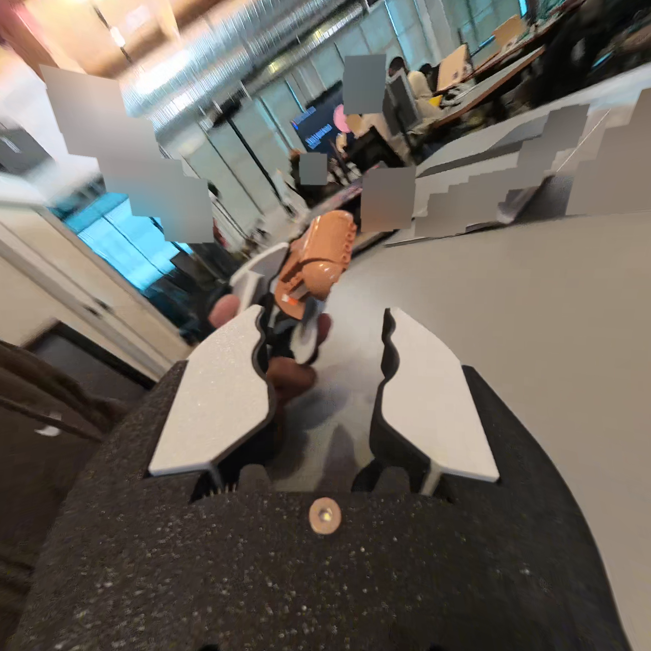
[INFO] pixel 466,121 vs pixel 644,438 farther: pixel 466,121
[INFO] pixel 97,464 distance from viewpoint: 6 cm
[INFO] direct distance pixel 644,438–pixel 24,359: 46 cm
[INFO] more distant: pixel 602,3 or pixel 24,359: pixel 602,3
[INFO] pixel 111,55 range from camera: 344 cm
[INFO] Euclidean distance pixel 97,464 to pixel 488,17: 803 cm
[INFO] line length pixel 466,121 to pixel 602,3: 133 cm
